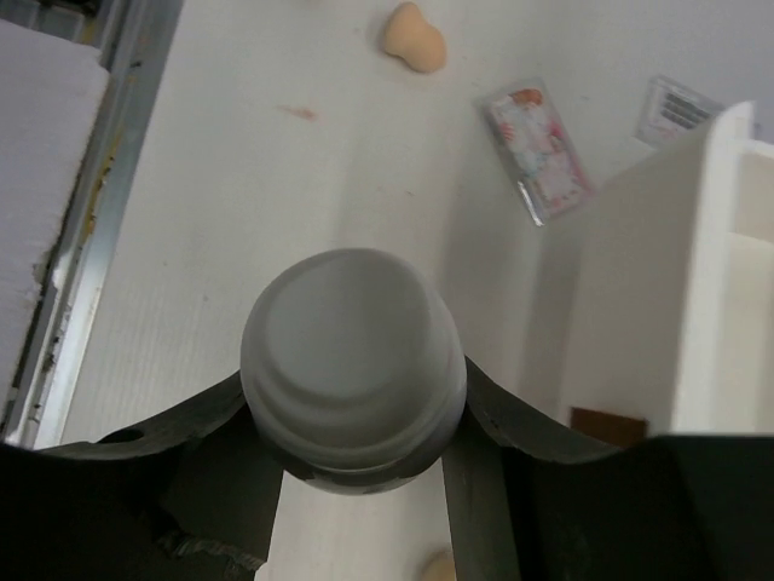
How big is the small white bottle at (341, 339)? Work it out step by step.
Actual size ≈ 4.9 cm
Endpoints: (310, 258), (398, 485)
Apparent size = √((398 - 310)² + (485 - 258)²) = 243 px
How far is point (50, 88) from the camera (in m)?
0.336
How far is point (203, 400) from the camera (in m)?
0.095
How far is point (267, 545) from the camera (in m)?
0.112
